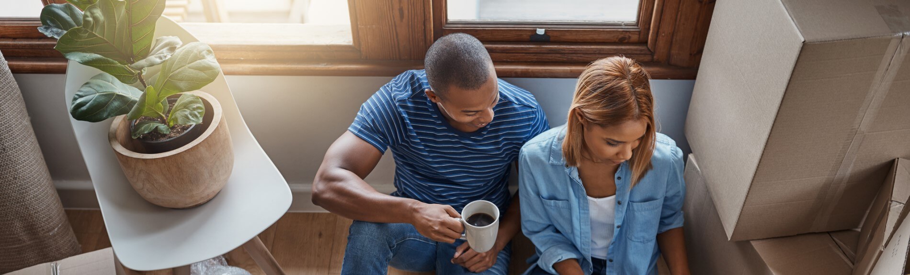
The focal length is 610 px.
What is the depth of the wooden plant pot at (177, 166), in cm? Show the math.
Edges: (119, 167), (229, 128)
True span: about 23.1 cm
Span in pixels = sqrt((229 - 119)^2 + (167 - 128)^2) = 117 px
Depth = focal length * true span / span in pixels = 610 * 23.1 / 117 = 120.4 cm
